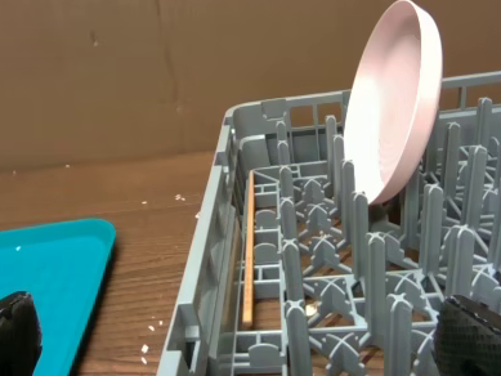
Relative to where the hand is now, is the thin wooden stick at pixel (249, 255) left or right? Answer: right
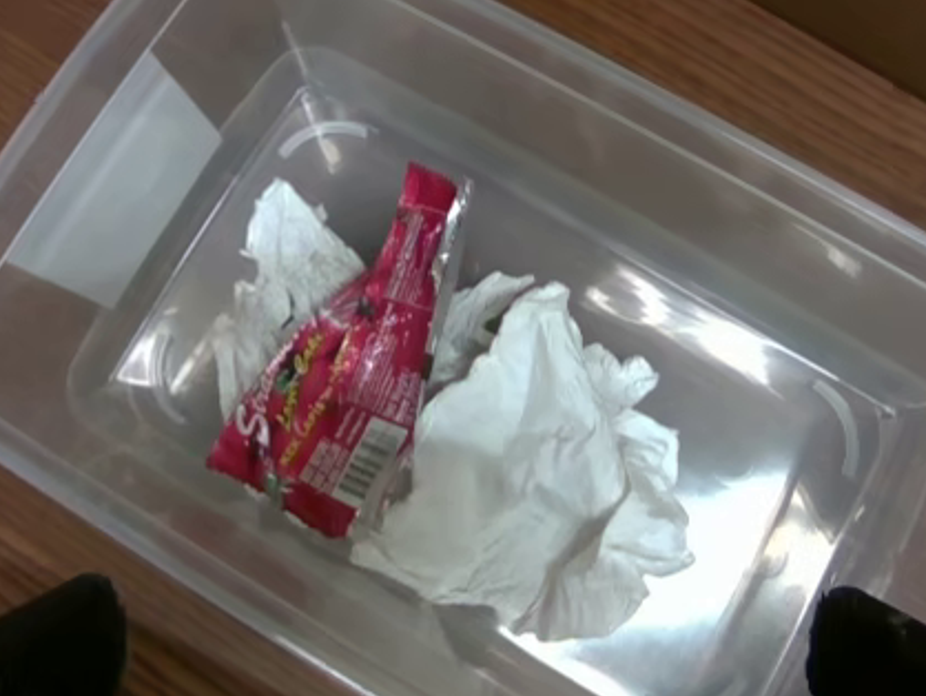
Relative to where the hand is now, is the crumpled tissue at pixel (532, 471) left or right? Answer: right
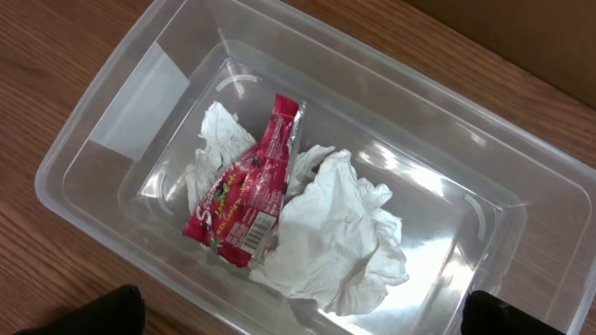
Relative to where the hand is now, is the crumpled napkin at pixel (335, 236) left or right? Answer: right
